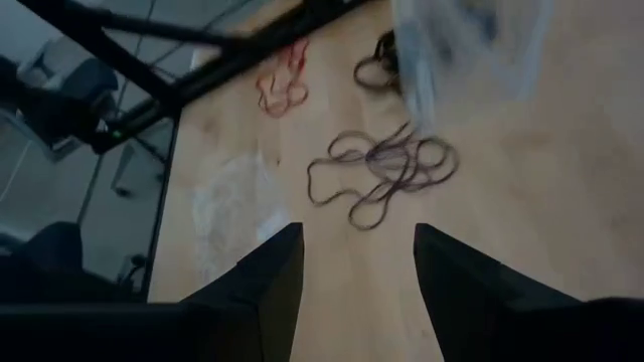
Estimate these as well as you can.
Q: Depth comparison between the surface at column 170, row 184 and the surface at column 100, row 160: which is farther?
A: The surface at column 100, row 160
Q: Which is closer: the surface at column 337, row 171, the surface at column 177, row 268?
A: The surface at column 337, row 171
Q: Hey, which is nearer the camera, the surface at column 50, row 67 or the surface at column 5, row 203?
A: The surface at column 50, row 67
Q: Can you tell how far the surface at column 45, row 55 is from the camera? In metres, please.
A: Approx. 1.77 m
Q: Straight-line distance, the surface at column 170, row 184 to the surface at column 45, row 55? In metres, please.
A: Approx. 1.87 m
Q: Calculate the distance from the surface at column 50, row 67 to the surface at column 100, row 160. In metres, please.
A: Approx. 0.85 m
